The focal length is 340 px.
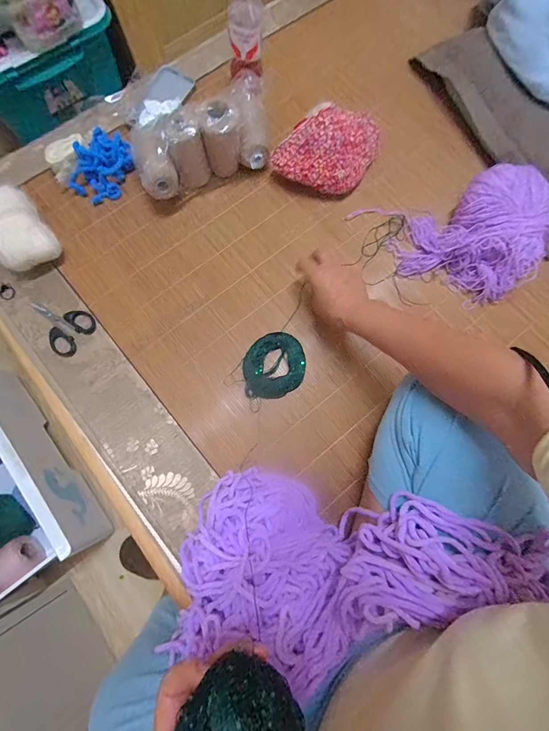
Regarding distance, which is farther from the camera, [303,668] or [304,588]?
[304,588]

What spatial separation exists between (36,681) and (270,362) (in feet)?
2.704

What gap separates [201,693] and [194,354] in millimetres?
406

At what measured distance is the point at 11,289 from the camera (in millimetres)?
565

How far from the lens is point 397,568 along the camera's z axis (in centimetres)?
35.0

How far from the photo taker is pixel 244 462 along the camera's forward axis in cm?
50.2

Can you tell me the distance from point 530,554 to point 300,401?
31.4cm

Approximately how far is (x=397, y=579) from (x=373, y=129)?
26.20 inches

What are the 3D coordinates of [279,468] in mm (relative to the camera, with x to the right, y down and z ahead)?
(7, 151, 499)

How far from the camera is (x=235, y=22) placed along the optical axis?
0.552m

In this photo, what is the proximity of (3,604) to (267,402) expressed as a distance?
0.794 m

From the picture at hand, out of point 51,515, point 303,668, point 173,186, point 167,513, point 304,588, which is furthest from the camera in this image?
point 51,515

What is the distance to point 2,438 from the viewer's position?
2.573ft

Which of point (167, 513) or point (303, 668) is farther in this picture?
point (167, 513)

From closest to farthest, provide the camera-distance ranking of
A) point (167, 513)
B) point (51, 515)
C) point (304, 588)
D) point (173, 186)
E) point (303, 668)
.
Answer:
point (303, 668), point (304, 588), point (167, 513), point (173, 186), point (51, 515)

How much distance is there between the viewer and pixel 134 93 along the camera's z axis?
0.637 metres

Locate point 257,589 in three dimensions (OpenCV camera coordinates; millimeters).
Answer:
(-19, 253, 381)

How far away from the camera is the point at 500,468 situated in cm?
35.1

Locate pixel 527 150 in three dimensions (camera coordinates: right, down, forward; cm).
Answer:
(43.4, -36.9, 58.2)

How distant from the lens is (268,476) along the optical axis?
487 mm

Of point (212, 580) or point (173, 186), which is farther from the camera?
point (173, 186)

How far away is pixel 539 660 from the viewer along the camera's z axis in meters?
0.210

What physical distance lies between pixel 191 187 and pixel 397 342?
450 millimetres
